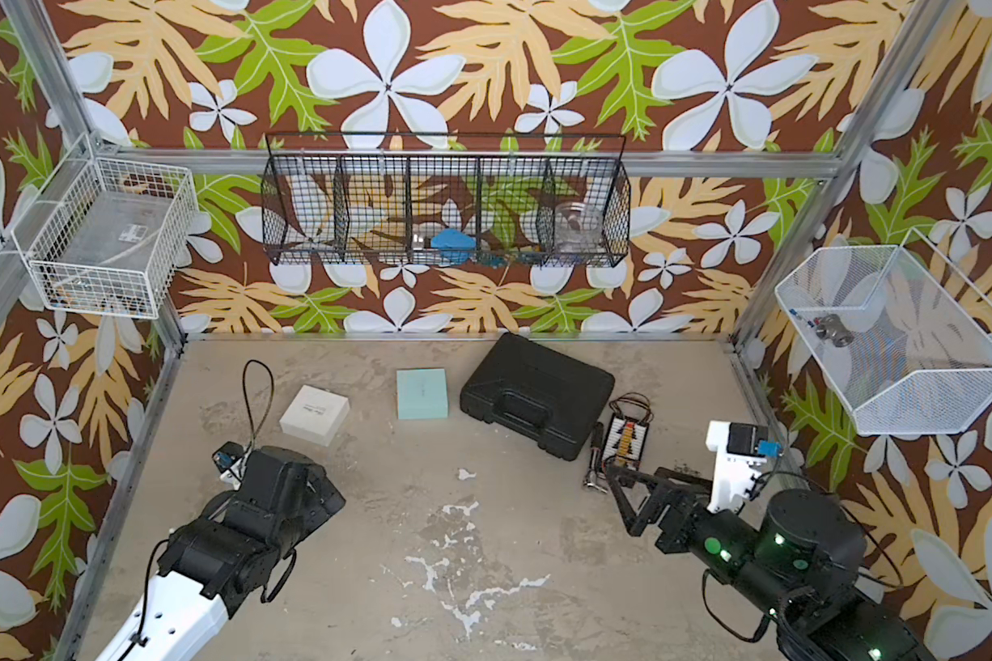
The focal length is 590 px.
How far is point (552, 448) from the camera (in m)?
1.032
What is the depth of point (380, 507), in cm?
98.8
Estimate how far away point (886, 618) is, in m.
0.481
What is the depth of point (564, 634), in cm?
86.1
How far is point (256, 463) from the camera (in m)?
0.581
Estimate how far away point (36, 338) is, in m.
0.838
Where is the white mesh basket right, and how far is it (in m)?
(913, 347), 0.821 m
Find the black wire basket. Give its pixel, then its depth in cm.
(411, 198), 99.0 cm
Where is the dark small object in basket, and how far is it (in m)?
(830, 327), 0.875 m
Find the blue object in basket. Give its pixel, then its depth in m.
(453, 246), 0.956 m
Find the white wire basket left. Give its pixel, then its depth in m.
(109, 238), 0.867 m
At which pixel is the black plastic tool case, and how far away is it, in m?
(556, 399), 1.064 m
